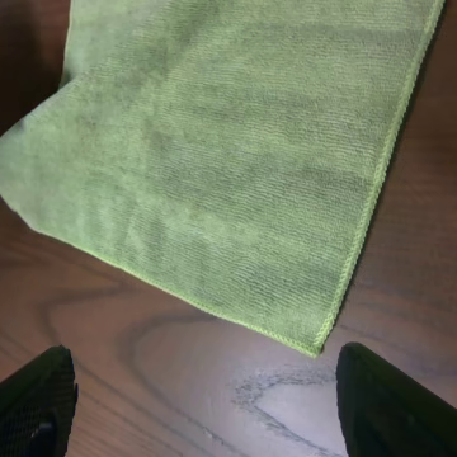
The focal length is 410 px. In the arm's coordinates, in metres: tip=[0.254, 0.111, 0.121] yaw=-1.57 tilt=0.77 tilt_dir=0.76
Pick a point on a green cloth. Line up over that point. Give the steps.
Green cloth: at (196, 163)
Going straight down, the gripper lands at: (347, 321)
Offset right in the picture ≈ -0.091 m
Offset up in the picture ≈ 0.092 m
Picture right, in the arm's axes = (cos(yaw), sin(yaw)) = (cos(-1.57), sin(-1.57)) = (0.001, -1.000)
Picture up, in the arm's axes = (-sin(yaw), cos(yaw)) = (1.000, 0.001)
Move = offset right * picture right + offset up * picture up = -0.091 * (0.001, -1.000) + 0.092 * (1.000, 0.001) = (0.092, 0.091) m
New position = tip + move = (0.254, 0.111) + (0.092, 0.091) = (0.346, 0.202) m
Distance to move = sqrt(0.092^2 + 0.091^2) = 0.129 m
Lined up before moving (within 0.02 m)? 0.129 >= 0.02, so no
